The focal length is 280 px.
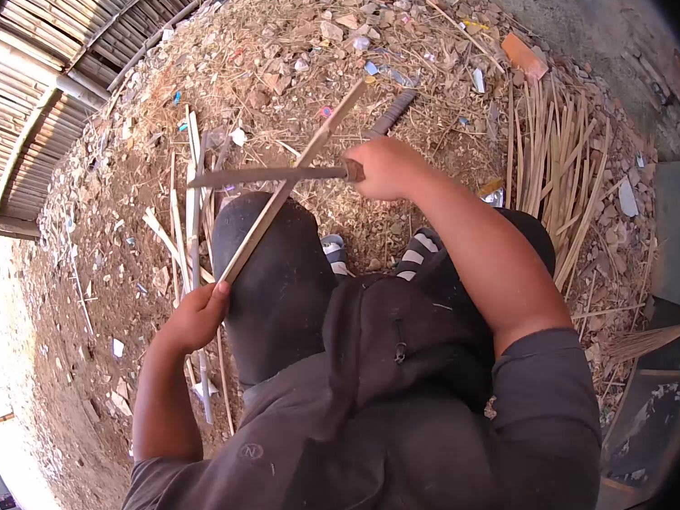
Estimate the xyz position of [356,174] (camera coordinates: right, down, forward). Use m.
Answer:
(0.025, -0.111, 0.374)

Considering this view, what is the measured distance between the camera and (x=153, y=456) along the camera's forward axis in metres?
0.228

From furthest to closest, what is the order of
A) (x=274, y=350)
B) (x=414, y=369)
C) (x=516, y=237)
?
(x=274, y=350) → (x=516, y=237) → (x=414, y=369)

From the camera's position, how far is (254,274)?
0.385m

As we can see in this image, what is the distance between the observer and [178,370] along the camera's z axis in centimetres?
30.6

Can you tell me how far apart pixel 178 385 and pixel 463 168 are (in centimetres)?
87.3

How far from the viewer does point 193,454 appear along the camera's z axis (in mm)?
283

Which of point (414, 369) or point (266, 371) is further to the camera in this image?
point (266, 371)

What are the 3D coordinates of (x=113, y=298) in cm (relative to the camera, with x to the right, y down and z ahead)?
(-94.0, 19.4, 87.7)

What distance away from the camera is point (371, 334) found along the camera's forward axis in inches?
11.15

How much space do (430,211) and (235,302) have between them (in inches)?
11.87

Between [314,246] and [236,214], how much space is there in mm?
136

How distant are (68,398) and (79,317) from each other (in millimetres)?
601

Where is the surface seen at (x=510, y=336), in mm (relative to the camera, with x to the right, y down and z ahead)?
(186, 87, 251)

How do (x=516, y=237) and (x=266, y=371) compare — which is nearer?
(x=516, y=237)

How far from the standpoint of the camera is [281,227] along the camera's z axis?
0.390 meters

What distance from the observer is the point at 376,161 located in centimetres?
35.5

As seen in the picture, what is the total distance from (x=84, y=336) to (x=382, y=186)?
57.70 inches

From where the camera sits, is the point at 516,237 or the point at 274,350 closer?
the point at 516,237

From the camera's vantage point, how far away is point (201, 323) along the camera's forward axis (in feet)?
1.065

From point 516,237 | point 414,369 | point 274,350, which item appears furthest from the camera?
point 274,350

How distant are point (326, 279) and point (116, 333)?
104.0 cm

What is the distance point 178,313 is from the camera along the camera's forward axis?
32.3cm
